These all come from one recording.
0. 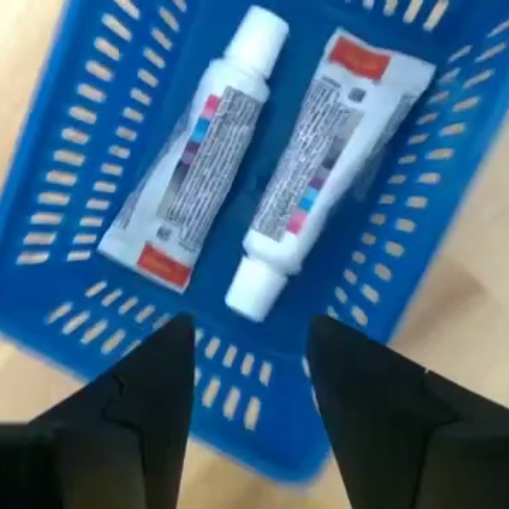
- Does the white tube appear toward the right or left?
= right
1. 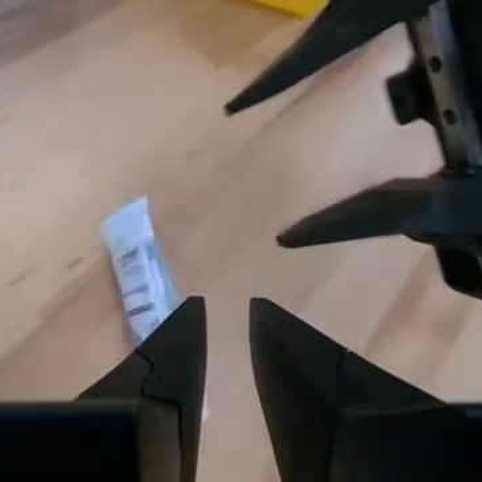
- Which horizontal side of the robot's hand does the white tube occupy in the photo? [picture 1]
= left
